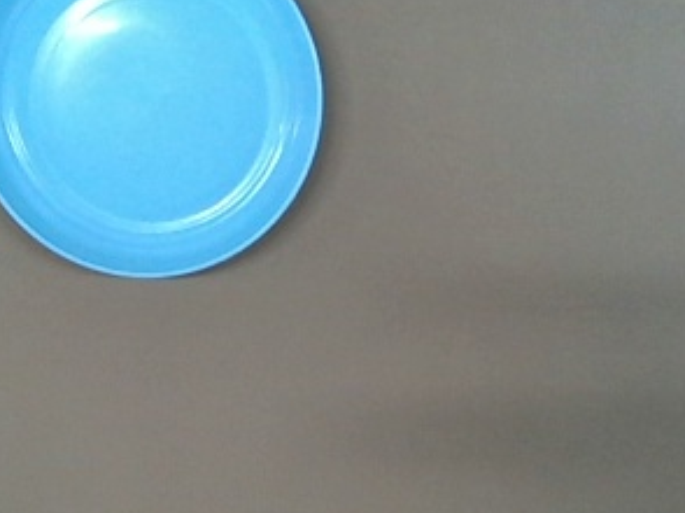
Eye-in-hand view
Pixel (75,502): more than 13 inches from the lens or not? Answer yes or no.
yes
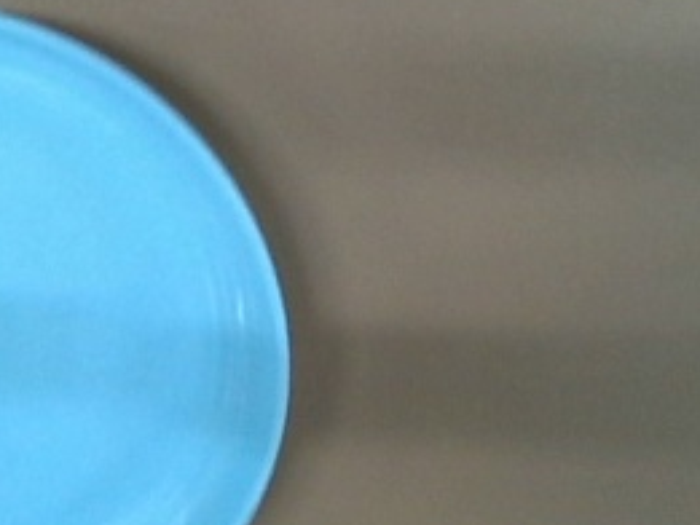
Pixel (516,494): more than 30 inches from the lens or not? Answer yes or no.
no
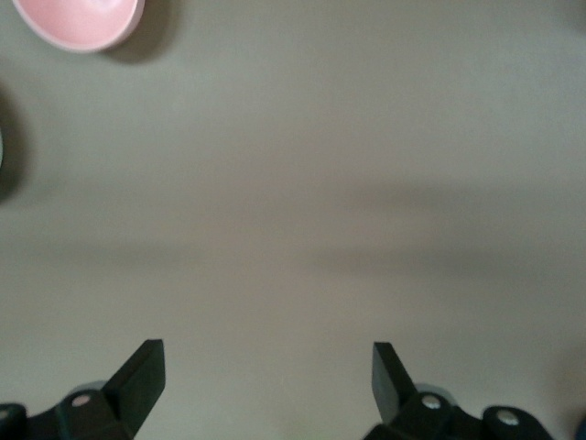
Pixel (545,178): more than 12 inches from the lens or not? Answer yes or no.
yes
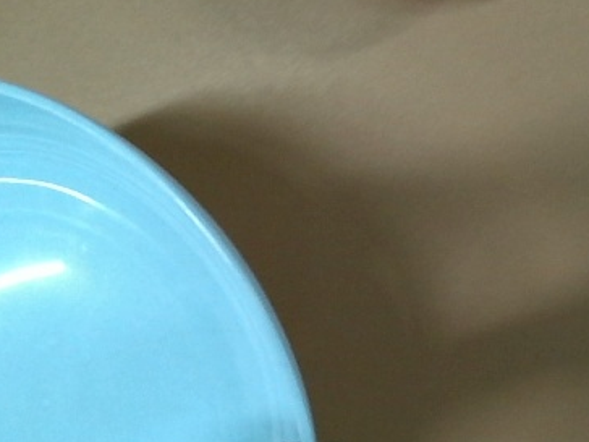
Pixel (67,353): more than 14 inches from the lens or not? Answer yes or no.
no
